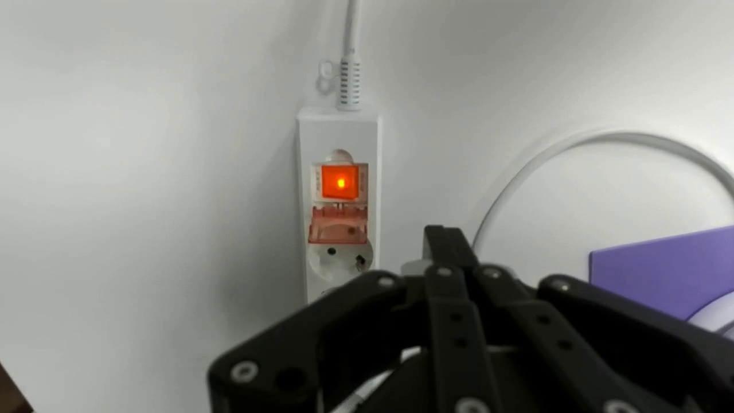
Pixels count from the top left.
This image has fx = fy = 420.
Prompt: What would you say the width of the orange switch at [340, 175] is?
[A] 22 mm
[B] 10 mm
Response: A

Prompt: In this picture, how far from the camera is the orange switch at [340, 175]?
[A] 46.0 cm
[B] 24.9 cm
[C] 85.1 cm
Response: B

